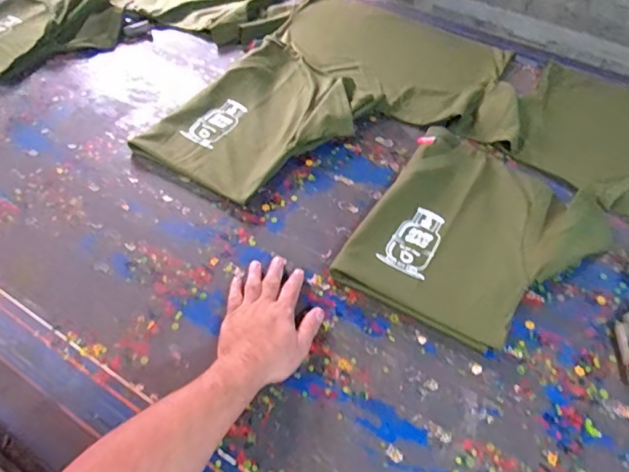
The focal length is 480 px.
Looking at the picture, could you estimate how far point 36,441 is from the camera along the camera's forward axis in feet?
1.899

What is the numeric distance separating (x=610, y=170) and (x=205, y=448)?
809mm

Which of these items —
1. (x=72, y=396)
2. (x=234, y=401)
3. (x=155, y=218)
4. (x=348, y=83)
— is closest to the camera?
(x=234, y=401)

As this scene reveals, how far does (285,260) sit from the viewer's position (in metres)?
0.714

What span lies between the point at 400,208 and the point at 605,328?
0.331m

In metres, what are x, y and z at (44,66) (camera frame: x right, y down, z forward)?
(-0.552, -0.344, 0.986)

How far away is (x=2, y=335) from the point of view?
623mm

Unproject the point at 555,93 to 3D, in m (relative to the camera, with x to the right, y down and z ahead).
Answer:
(0.491, -0.289, 0.977)

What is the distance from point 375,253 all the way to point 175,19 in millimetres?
772

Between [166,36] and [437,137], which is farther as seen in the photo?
[166,36]

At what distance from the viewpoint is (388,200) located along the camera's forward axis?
76.4cm

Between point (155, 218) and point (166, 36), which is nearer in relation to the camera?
point (155, 218)

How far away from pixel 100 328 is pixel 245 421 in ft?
0.778

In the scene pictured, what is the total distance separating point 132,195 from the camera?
785 mm

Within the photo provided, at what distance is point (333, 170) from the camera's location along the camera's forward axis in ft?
2.735

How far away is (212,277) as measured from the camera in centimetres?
68.7

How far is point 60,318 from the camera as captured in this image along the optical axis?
645mm

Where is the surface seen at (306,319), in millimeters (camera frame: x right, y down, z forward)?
(-10, 111, 632)

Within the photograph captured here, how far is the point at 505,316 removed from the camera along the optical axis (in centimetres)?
64.3

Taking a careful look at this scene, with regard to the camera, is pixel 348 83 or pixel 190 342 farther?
pixel 348 83

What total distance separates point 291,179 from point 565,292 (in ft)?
1.495

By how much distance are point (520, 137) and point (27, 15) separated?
1076 mm

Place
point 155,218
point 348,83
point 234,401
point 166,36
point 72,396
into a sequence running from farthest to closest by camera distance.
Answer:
point 166,36
point 348,83
point 155,218
point 72,396
point 234,401
